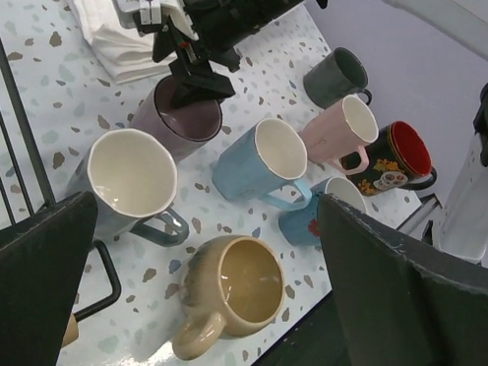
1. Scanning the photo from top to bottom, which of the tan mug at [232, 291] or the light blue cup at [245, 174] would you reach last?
the tan mug
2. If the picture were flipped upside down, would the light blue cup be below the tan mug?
yes
